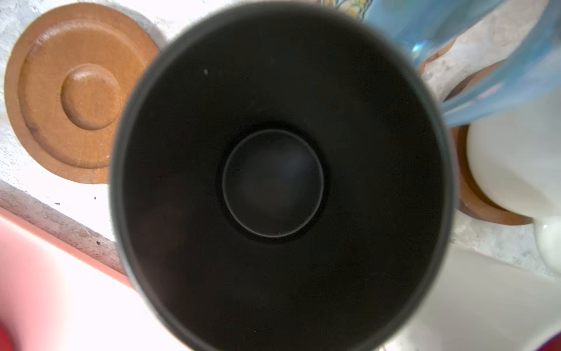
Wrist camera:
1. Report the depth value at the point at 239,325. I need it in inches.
About 2.6 inches.
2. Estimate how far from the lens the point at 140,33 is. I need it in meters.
About 0.130 meters.
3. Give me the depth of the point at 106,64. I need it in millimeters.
About 133 millimeters.
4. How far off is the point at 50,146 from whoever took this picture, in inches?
About 5.3 inches.
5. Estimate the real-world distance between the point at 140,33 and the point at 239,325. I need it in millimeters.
About 169 millimeters.
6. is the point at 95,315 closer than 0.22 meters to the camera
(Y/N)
Y.
